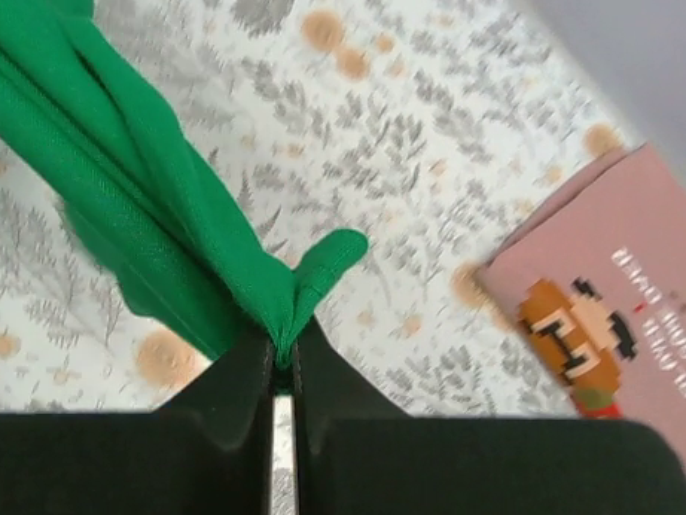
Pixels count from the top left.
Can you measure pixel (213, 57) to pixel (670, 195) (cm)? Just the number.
43.8
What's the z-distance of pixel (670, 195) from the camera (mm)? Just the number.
568
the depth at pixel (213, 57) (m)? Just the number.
0.488
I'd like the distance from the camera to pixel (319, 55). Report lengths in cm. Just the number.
51.6
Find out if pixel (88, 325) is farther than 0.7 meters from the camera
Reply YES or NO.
NO
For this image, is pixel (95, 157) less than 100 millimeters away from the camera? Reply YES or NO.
NO
